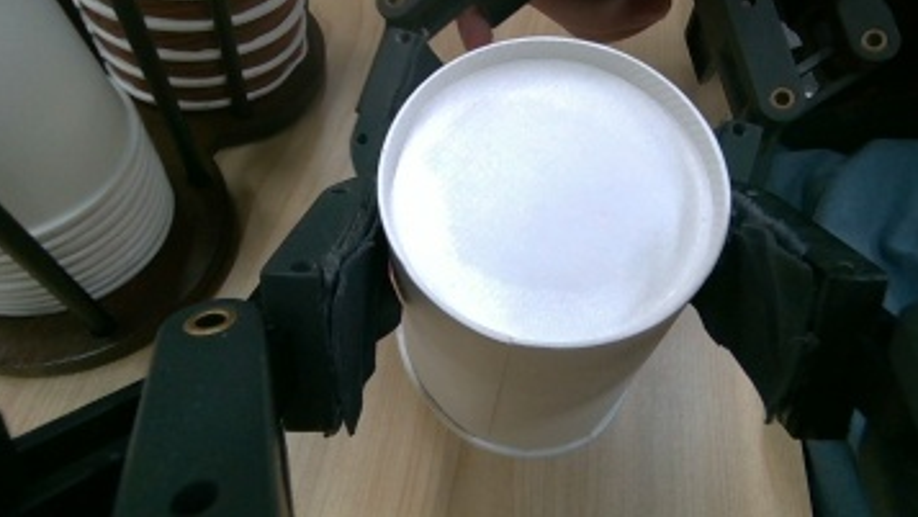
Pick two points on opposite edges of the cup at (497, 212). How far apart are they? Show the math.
Actual span ≈ 4.9 cm
Endpoints: (387, 138), (666, 326)
Span in the image = √((666 − 387)² + (326 − 138)²) = 336 px
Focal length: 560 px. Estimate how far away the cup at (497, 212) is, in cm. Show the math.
Depth = focal length × actual span / span in the image = 560 × 4.9 / 336 = 8.2 cm
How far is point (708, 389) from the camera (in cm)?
22.7
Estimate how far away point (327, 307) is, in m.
0.073
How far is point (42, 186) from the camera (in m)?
0.148
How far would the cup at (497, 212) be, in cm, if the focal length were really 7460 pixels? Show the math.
Depth = focal length × actual span / span in the image = 7460 × 4.9 / 336 = 108.8 cm
